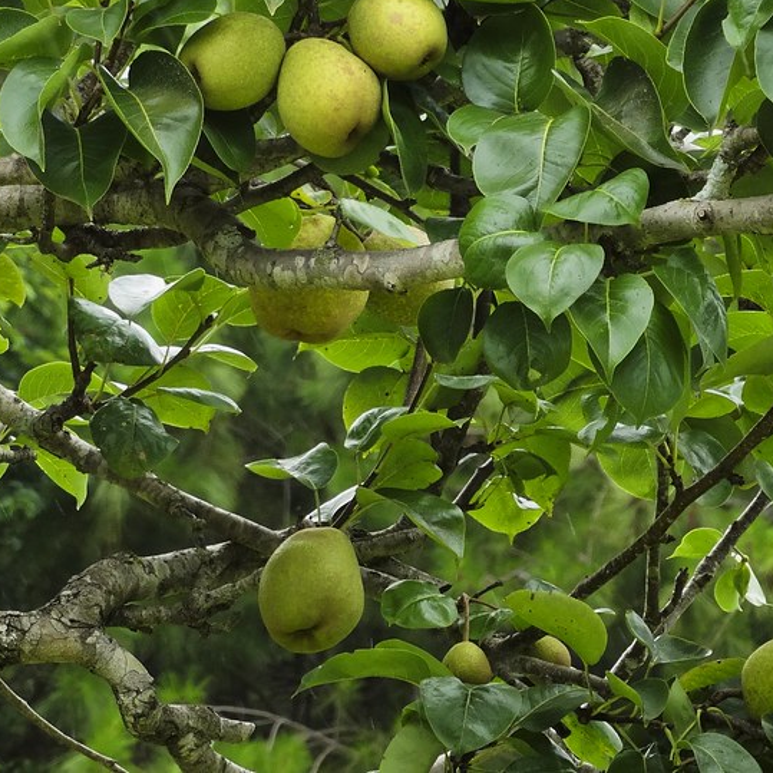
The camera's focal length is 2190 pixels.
Measured point to point, the point at (x=198, y=574) and the broad green leaf @ (x=377, y=664) are 0.9 ft apart.
The actual distance between the point at (x=509, y=128) and the yellow-green pear @ (x=311, y=590) is close to 1.3 ft.
In camera coordinates, the broad green leaf @ (x=377, y=664) has a depth of 4.4 ft.
The difference in camera distance, the point at (x=198, y=574) minus the point at (x=509, y=128), is 1.5 ft.
The z-distance from the camera to the yellow-green pear @ (x=311, y=590) is 4.6 ft.
